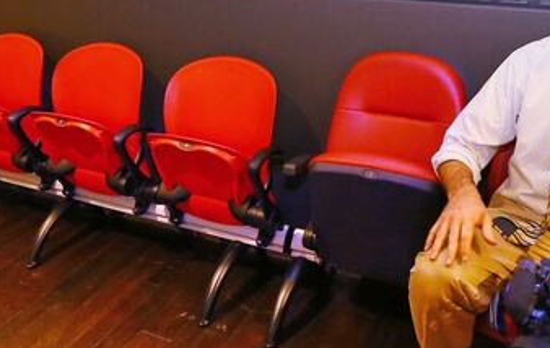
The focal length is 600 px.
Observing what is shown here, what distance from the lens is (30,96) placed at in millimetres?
3075

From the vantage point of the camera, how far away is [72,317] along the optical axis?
97.7 inches

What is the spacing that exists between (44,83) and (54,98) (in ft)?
1.41

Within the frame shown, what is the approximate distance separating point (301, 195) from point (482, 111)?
1.08 metres

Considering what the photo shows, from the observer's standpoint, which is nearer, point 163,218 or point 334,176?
point 334,176

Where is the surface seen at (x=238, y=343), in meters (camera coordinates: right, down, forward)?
(-0.14, 0.66, 2.29)

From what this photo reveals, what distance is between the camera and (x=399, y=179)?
1688mm

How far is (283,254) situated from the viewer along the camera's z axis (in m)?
2.52

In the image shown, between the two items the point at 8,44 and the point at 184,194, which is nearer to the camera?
the point at 184,194

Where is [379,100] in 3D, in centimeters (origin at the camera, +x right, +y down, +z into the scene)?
(38, -27, 220)

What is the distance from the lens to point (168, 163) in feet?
7.68

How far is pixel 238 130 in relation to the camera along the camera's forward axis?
8.19 feet

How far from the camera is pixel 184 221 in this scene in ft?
8.46

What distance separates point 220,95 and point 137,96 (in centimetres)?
47

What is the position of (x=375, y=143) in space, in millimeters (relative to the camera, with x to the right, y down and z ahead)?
(369, -109, 2204)

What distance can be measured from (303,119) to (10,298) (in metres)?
1.49

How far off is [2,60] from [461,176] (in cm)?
245

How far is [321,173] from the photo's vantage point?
5.84ft

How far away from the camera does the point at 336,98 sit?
2.53 m

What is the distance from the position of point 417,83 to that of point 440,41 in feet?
0.69

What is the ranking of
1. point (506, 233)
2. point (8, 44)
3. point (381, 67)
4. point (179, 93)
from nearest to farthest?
point (506, 233)
point (381, 67)
point (179, 93)
point (8, 44)

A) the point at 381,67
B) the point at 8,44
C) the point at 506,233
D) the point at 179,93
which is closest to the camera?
the point at 506,233

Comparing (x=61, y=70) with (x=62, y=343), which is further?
(x=61, y=70)
